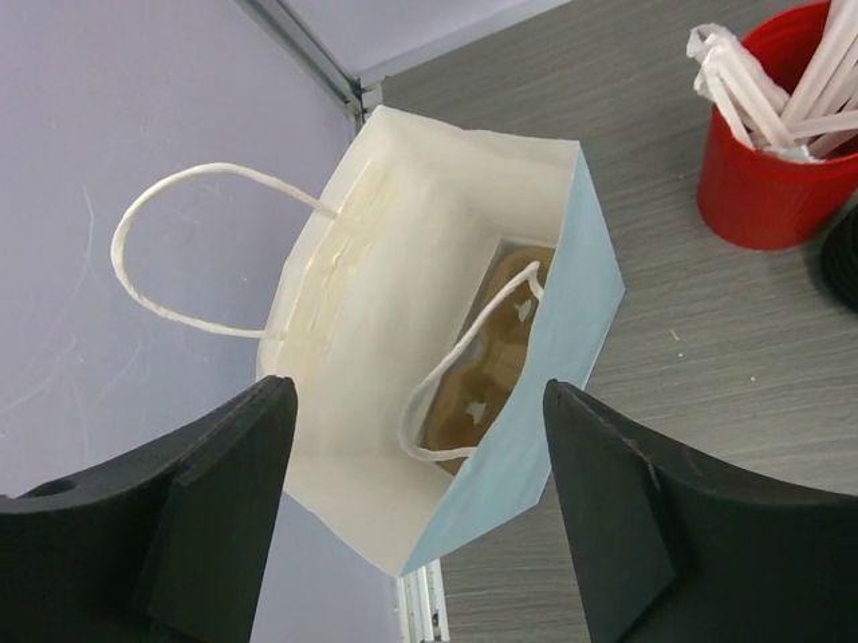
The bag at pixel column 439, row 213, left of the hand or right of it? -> right
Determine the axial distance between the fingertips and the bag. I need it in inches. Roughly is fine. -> about 9 inches
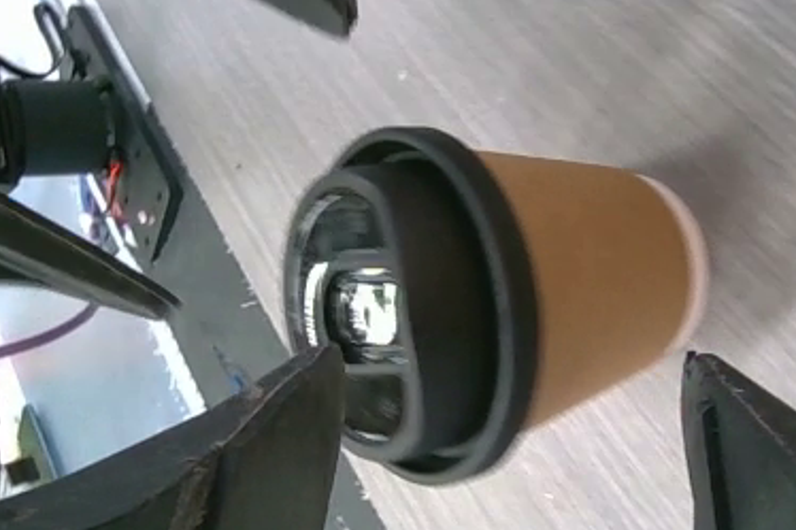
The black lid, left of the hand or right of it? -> left
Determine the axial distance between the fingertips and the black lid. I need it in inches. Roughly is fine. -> about 1 inch
